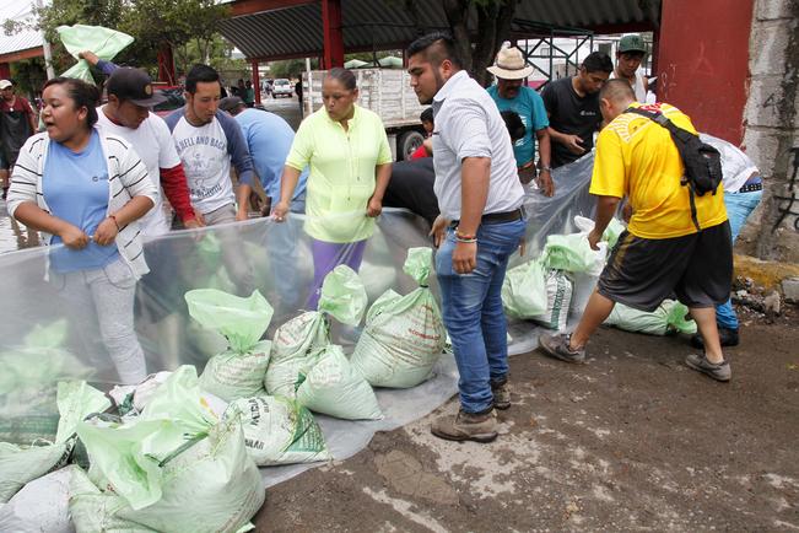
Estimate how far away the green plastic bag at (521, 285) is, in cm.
398.0
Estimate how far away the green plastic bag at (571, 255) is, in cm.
401.6
